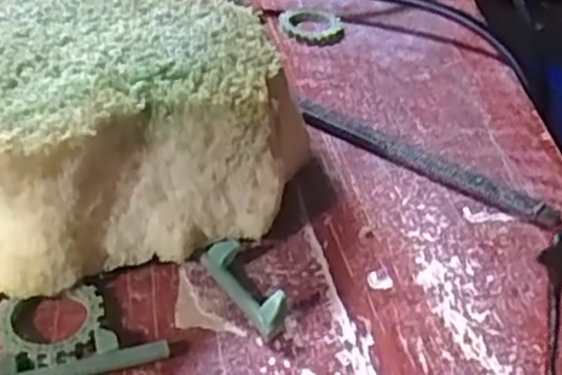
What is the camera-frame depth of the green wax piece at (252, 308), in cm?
19.3
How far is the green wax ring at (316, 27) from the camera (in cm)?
31.6
